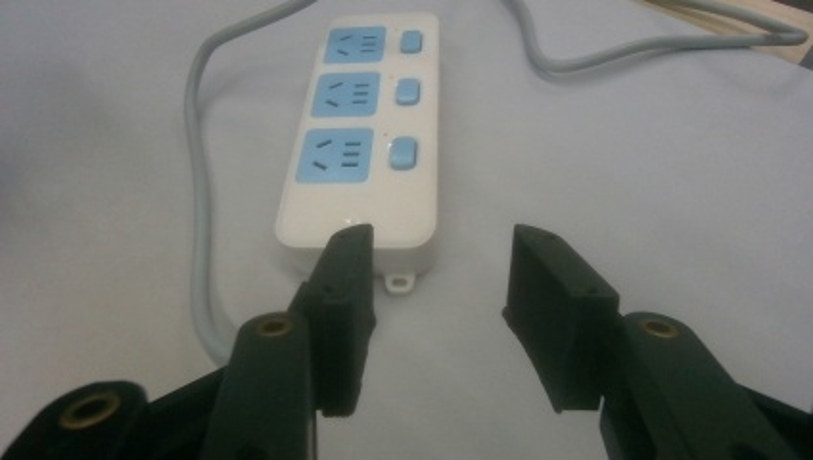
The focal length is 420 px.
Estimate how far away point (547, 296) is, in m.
0.080
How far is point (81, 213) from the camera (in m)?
0.230
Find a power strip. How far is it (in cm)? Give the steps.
Location: (371, 144)
Edge pixels: (294, 150), (436, 154)
Size in pixels = √((436 − 294)² + (154 − 150)²) = 142 px
True size ≈ 6.9 cm
Distance from the camera = focal length × true size ÷ size in pixels = 420 × 6.9 ÷ 142 = 20.4 cm
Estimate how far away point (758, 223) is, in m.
0.199
